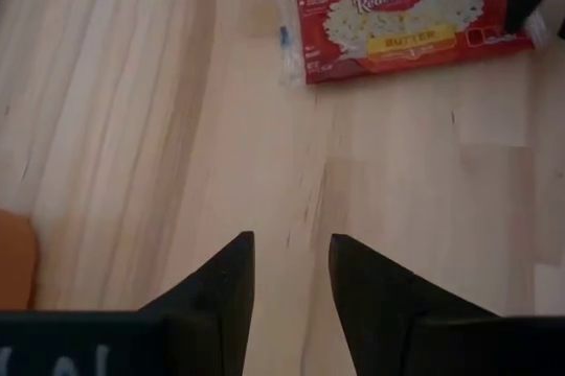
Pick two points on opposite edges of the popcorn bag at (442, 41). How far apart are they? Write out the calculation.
Real size ≈ 20.3 cm
Edges: (281, 41), (544, 41)
Apparent size = 544 - 281 = 263 px
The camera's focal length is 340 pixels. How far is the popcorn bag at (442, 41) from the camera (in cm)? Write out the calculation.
Depth = focal length × real size / apparent size = 340 × 20.3 / 263 = 26.2 cm
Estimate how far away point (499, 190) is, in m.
0.247
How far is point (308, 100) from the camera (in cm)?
28.5
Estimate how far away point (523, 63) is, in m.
0.262
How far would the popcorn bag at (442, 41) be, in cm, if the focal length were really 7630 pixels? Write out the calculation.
Depth = focal length × real size / apparent size = 7630 × 20.3 / 263 = 588.9 cm
